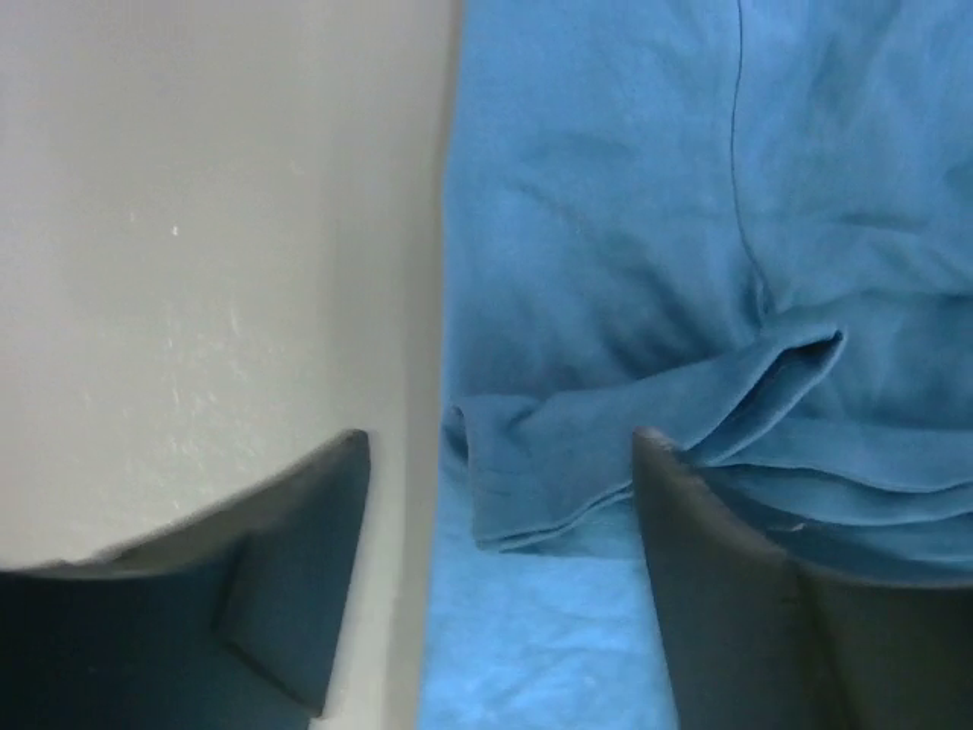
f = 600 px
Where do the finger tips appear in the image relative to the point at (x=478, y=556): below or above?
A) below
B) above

B

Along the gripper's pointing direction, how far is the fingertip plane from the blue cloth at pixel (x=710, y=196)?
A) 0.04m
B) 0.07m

B

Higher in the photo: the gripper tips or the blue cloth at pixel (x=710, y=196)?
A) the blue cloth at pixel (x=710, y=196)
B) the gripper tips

A

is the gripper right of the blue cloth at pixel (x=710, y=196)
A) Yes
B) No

B

